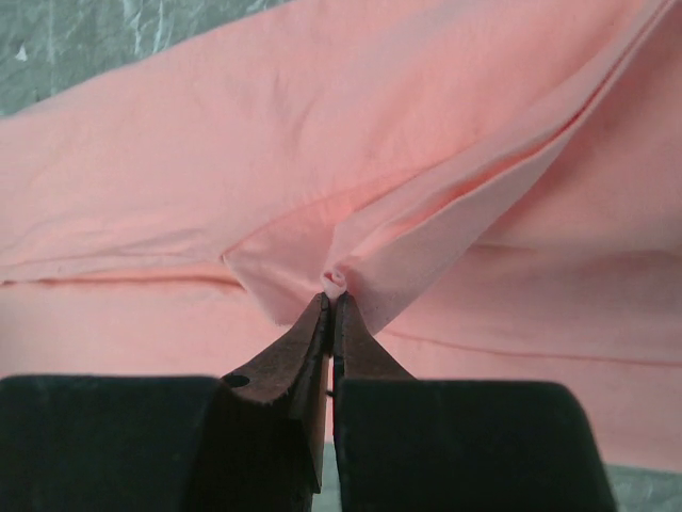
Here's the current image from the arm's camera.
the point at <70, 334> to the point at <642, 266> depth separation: 12.4 centimetres
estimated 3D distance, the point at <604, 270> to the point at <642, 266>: 1.4 centimetres
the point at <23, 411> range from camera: 3.3 centimetres
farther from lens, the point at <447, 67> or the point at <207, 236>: the point at <207, 236>
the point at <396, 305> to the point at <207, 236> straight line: 13.3 centimetres
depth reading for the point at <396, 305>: 16.3 centimetres
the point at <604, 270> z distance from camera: 17.8 centimetres
